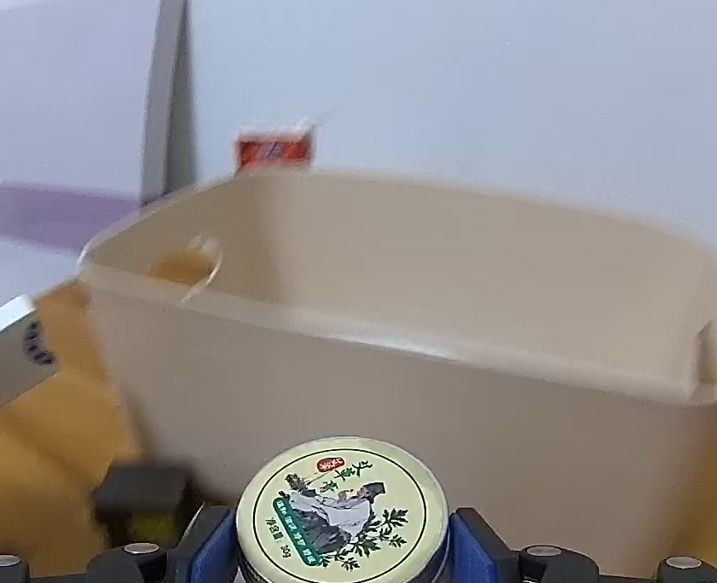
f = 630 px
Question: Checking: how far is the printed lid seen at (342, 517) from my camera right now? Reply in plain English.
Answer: It's 0.121m away.

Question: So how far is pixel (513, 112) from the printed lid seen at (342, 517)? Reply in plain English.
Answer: Straight line: 0.570m.

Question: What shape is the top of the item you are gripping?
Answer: Round, like a disc.

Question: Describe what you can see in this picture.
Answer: A gripper holds a small tin with a printed lid in front of a large open plastic bin, with a few other small items around it on an orange-brown surface.

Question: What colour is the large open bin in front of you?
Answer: The bin is beige.

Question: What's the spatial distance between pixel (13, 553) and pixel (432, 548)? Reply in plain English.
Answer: That's roughly 0.241m.

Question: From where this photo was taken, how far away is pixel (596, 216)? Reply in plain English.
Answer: The camera is 0.359m from pixel (596, 216).

